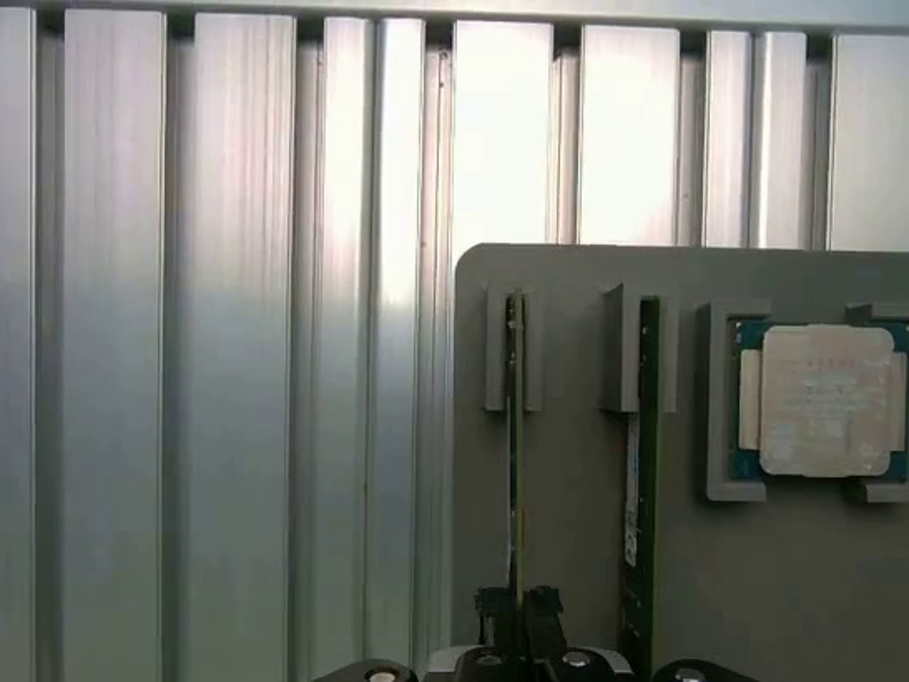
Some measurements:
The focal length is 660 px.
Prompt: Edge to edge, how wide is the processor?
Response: Somewhere near 0.05 m.

